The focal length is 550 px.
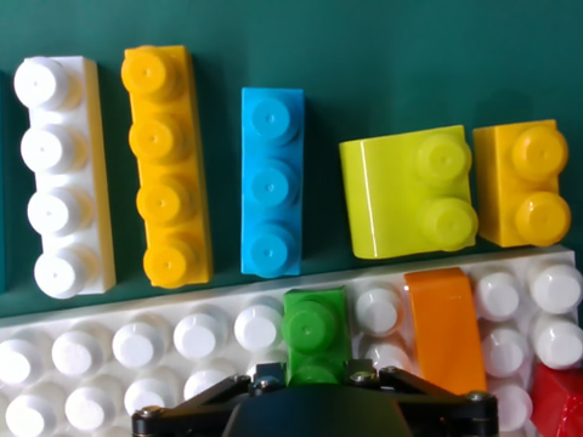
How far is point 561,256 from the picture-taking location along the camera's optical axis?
0.304 m

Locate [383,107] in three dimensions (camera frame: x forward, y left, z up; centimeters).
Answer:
(31.5, -5.3, 6.4)

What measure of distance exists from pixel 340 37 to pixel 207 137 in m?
0.095

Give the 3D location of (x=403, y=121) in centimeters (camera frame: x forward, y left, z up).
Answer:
(31.6, -6.5, 5.6)

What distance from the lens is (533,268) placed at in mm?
300

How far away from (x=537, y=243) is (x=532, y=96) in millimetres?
95

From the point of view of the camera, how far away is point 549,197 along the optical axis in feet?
0.870

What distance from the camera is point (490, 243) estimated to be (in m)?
0.323

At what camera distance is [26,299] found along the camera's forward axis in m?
0.333

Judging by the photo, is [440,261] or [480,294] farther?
[440,261]

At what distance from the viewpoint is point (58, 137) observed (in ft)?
0.930

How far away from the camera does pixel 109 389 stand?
30.6 centimetres

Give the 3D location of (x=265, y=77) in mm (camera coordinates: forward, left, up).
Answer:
(315, 15, 80)

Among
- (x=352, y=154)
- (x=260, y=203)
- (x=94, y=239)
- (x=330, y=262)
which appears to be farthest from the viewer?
(x=330, y=262)

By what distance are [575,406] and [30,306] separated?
1.018 feet

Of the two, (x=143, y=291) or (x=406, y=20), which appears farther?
(x=143, y=291)

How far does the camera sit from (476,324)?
0.306 m

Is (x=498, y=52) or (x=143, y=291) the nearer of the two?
(x=498, y=52)

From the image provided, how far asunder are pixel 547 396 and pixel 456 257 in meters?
0.091

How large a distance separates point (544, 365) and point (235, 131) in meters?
0.224

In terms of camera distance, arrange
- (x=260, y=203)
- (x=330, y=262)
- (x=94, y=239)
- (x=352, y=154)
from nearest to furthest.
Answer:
(x=260, y=203) → (x=352, y=154) → (x=94, y=239) → (x=330, y=262)

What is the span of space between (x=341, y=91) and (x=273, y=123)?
0.072m

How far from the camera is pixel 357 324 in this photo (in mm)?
298
